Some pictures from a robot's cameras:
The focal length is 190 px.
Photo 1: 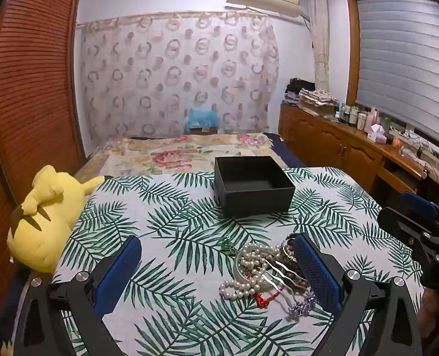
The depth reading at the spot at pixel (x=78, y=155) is 105.2 cm.
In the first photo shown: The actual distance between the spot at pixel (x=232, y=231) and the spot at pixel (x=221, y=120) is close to 200.5 cm.
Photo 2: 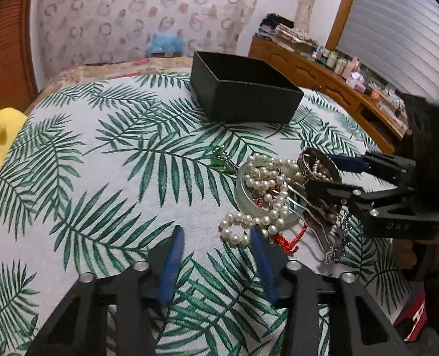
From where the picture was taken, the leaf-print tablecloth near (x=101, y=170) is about 14.9 cm away.
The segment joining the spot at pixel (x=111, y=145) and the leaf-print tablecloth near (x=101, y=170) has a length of 3.3 cm.
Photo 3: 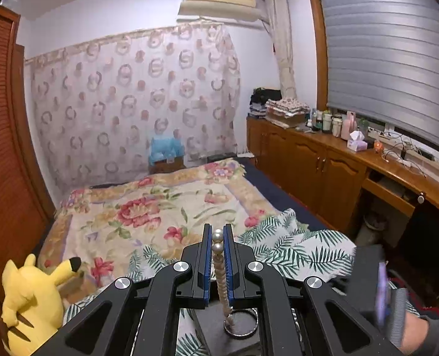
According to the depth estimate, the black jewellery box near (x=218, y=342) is 20.7 cm from the camera.
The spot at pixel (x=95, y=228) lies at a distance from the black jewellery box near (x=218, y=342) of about 92.9 cm.
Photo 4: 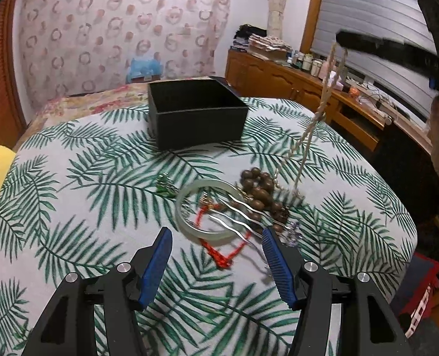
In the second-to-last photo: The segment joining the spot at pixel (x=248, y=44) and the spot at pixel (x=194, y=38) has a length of 63.5 cm.
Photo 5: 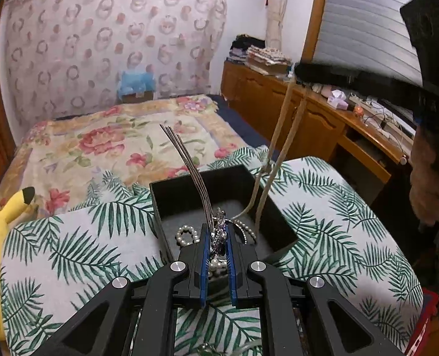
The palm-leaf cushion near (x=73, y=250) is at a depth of 17.5 cm.
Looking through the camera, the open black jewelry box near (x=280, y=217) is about 20.6 cm away.
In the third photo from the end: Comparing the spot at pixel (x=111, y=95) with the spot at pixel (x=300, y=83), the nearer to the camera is the spot at pixel (x=111, y=95).
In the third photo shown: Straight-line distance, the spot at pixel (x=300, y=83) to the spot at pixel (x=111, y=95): 195.3 cm.
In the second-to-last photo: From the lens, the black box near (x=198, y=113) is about 22.4 cm away.
